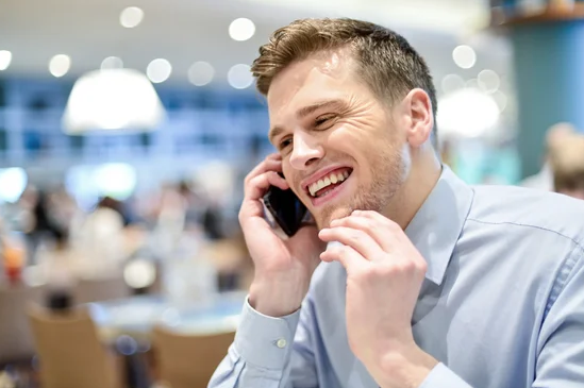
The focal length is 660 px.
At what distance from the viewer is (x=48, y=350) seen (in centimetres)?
335

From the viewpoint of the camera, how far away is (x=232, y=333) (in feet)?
8.01

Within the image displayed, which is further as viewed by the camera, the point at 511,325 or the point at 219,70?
the point at 219,70

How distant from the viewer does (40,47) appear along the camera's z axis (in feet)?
27.1

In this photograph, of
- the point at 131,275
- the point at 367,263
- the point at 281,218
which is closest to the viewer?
the point at 367,263

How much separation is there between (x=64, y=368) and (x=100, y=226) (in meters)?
3.44

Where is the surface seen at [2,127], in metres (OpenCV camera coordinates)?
(-5.02, -1.16, 11.50)

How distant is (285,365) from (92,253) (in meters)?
4.99

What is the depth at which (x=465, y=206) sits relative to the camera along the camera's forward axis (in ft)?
3.92

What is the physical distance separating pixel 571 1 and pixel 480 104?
3857 millimetres

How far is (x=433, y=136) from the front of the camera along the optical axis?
1326 mm

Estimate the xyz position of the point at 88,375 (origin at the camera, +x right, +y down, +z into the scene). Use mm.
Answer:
(-1003, 898, 3267)

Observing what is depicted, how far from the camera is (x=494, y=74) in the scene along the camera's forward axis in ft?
45.9

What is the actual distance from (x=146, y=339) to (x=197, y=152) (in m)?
10.9

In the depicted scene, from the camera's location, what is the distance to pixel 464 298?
1112mm

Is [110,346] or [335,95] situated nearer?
[335,95]

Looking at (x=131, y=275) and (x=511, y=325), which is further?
(x=131, y=275)

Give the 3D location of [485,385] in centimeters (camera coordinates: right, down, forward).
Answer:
(32, 32, 109)

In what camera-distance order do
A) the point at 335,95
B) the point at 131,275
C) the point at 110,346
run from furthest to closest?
1. the point at 131,275
2. the point at 110,346
3. the point at 335,95

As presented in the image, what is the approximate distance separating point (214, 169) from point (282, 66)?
1279cm

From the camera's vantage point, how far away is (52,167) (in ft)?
39.4

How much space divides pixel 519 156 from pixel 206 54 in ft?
20.6

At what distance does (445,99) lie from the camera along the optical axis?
27.5 feet
